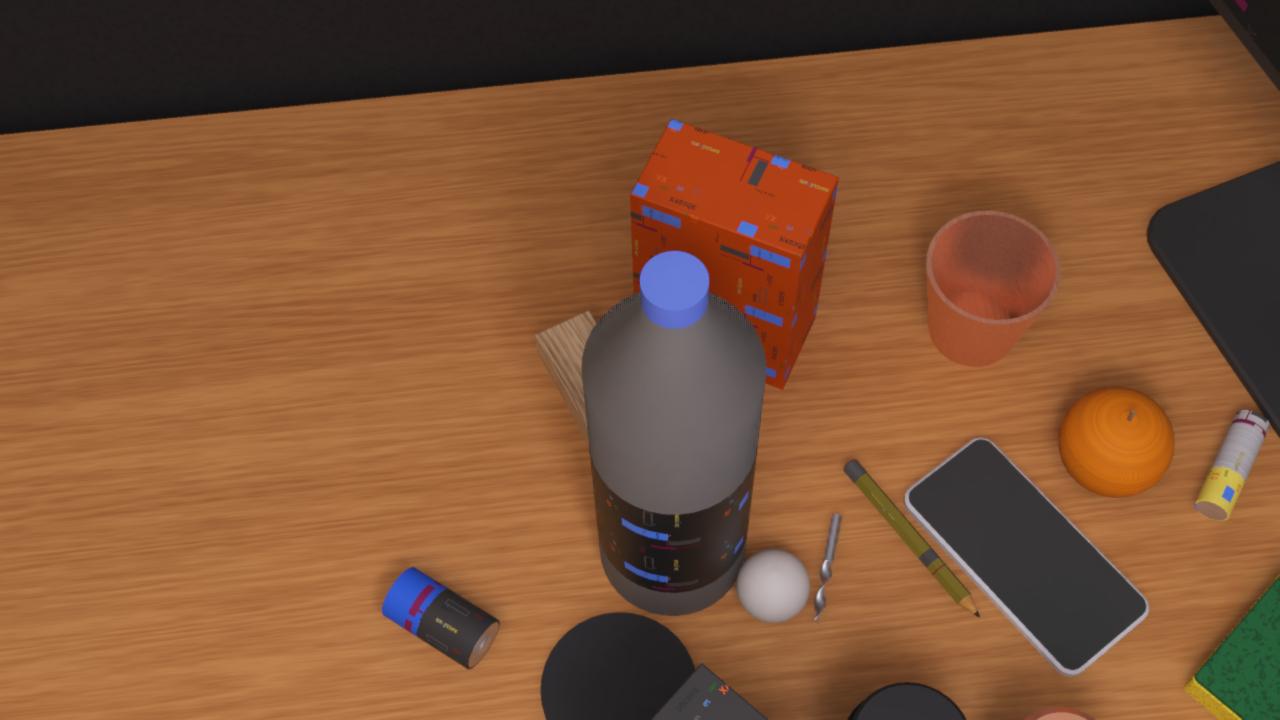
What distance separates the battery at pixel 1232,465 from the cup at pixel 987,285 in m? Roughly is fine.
0.19 meters
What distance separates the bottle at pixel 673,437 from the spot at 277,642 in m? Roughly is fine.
0.33 meters
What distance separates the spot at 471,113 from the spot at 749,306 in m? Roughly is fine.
0.29 meters
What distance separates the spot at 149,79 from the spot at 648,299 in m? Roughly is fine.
0.57 meters
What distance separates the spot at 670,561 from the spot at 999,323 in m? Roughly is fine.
0.25 meters
